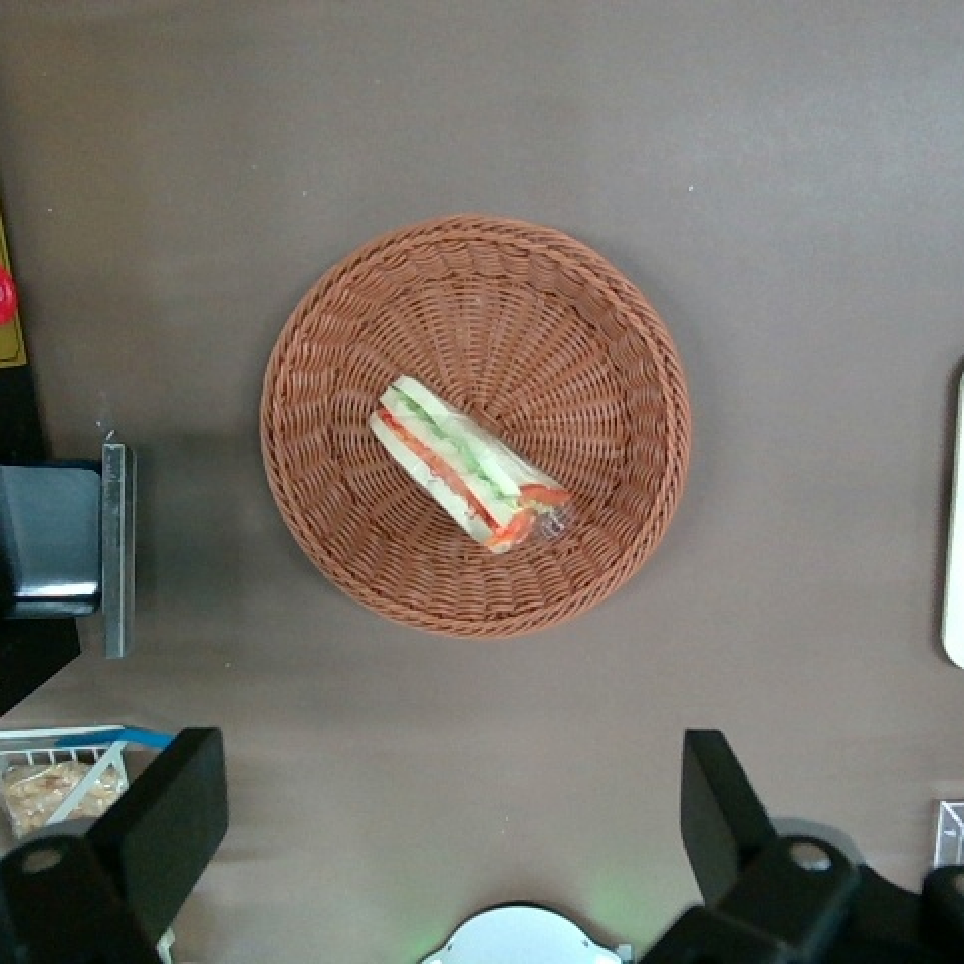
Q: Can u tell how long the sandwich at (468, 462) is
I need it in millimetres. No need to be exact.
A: ~157 millimeters.
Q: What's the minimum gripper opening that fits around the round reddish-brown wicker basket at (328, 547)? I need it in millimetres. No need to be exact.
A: ~292 millimeters.
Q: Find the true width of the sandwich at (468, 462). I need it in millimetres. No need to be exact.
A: ~57 millimeters.
